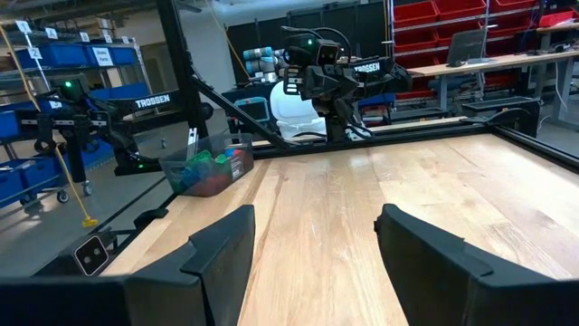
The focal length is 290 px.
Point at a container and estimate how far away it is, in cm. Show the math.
Position in the image: (210, 164)
Edges: (171, 184), (252, 146)
Size in pixels = √((252 − 171)² + (184 − 146)²) = 89 px
Real size ≈ 20.3 cm
Depth = focal length × real size / size in pixels = 290 × 20.3 / 89 = 66.1 cm
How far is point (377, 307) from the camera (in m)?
0.287
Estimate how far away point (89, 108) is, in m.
0.751
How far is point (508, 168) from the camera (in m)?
0.521
